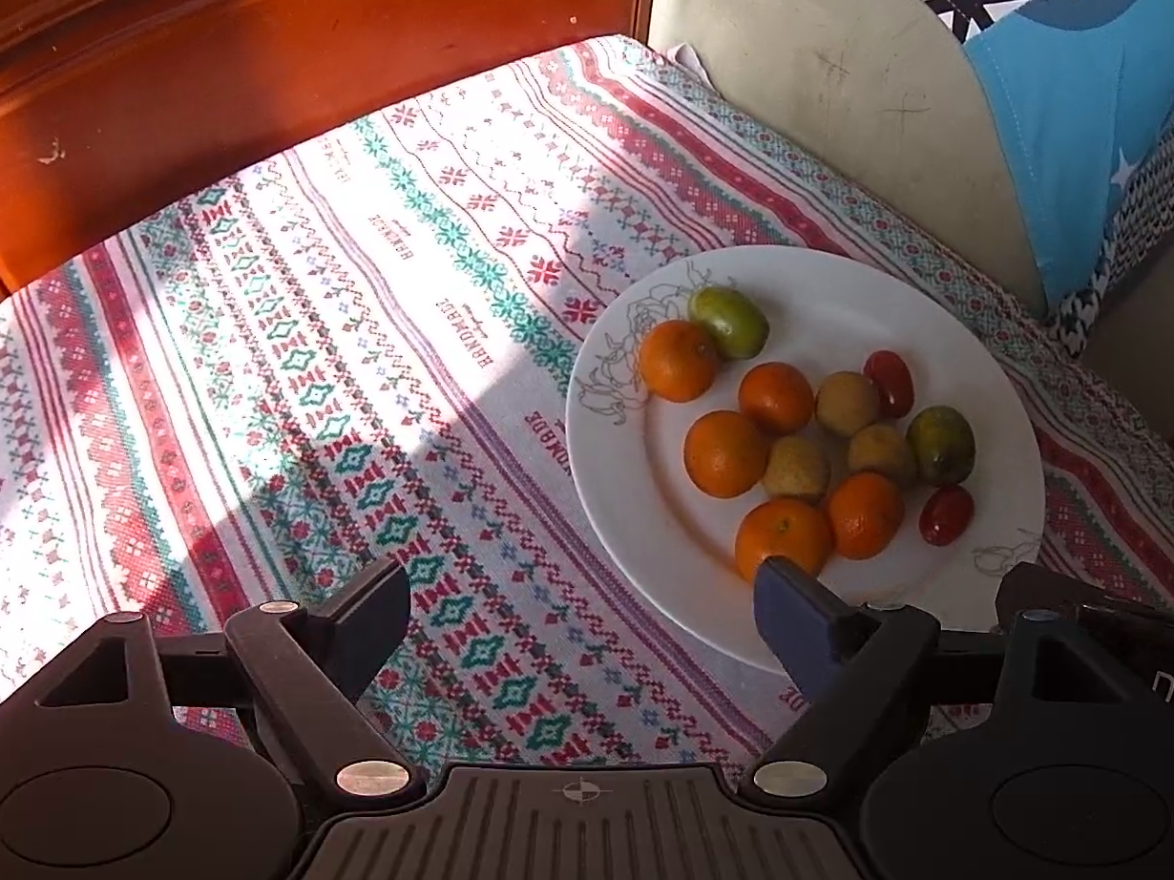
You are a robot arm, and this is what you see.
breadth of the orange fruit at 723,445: 29 millimetres
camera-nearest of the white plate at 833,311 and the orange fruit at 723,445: the orange fruit
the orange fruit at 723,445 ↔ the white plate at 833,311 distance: 112 millimetres
